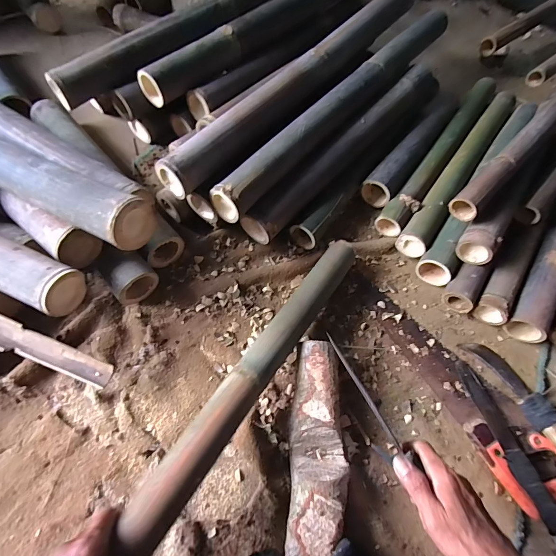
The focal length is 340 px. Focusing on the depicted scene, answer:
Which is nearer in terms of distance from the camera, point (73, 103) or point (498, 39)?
point (73, 103)

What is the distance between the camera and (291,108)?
0.75 m

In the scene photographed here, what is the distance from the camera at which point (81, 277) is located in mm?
525

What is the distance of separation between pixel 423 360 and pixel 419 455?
23.6cm

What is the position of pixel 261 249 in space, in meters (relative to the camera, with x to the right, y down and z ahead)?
(-0.034, -0.059, 0.705)

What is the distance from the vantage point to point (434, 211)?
0.71 metres

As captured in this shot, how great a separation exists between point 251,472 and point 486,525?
0.31 m

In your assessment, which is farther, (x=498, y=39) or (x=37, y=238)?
(x=498, y=39)

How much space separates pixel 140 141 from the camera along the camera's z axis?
2.750 feet

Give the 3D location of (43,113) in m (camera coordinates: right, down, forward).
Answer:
(-0.518, -0.363, 0.756)

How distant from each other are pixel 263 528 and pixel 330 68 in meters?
0.89

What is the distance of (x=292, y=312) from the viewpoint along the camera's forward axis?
0.57m

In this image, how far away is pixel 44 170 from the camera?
0.49m

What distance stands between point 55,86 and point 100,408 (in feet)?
2.01

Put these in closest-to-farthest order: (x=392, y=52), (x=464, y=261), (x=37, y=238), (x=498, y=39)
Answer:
(x=37, y=238), (x=464, y=261), (x=392, y=52), (x=498, y=39)

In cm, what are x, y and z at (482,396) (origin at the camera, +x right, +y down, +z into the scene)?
(35.3, 20.4, 58.9)

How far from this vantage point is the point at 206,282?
667mm

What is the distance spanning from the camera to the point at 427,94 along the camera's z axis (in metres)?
0.86

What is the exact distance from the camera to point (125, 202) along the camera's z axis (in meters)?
0.45

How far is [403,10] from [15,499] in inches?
52.21

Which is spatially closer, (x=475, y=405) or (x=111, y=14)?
(x=475, y=405)

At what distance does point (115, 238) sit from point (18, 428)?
346mm

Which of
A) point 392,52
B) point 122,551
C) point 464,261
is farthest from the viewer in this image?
point 392,52
